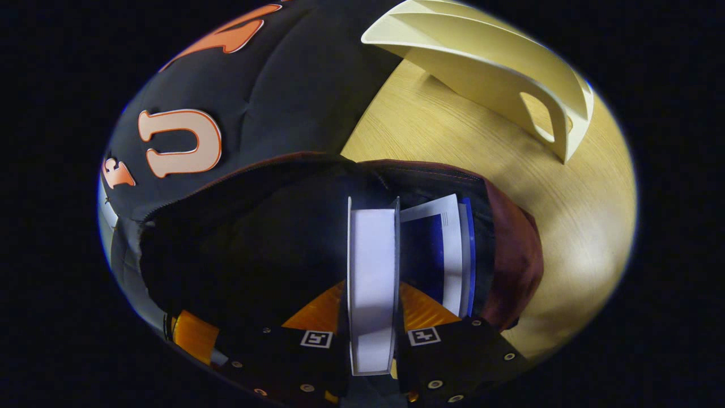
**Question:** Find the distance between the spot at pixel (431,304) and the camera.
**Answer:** 0.095 meters.

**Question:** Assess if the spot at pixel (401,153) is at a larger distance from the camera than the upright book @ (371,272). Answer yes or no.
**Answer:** Yes.

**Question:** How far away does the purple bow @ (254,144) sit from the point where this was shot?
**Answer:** I don't see a purple bow.

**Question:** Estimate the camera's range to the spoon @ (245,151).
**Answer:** I can't spot any spoon.

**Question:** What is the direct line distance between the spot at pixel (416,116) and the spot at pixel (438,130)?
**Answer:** 0.073 meters.

